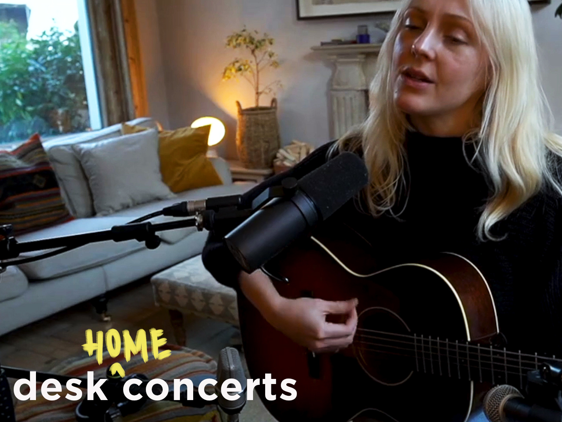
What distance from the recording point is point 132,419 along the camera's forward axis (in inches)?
54.7

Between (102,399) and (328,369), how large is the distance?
487 mm

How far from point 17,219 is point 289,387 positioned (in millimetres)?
2219

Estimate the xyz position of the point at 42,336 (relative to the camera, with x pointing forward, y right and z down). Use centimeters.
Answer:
(297, -117, 61)

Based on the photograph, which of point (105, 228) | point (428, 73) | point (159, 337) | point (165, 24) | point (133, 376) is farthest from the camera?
point (165, 24)

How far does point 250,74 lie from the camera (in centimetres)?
455

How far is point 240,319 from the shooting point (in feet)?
4.43

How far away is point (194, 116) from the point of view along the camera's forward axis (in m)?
4.93

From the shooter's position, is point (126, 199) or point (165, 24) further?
point (165, 24)

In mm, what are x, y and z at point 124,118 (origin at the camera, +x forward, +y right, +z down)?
(4679, -1208, -716)

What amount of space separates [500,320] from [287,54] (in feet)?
11.7

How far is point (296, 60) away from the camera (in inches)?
170

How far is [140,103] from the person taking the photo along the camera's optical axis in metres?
4.81

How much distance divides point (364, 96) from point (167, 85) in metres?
1.83

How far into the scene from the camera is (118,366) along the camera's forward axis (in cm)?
146

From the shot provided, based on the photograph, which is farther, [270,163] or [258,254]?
[270,163]

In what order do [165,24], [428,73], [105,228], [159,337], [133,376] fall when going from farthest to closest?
[165,24]
[105,228]
[159,337]
[133,376]
[428,73]

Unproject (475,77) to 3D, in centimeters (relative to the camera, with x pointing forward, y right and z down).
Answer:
(108, 35, -24)

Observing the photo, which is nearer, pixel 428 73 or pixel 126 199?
pixel 428 73

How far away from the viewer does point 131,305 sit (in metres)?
3.26

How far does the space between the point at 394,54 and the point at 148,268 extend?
2.39m

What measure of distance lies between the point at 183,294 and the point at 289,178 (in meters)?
1.97

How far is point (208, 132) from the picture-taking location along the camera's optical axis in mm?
3861
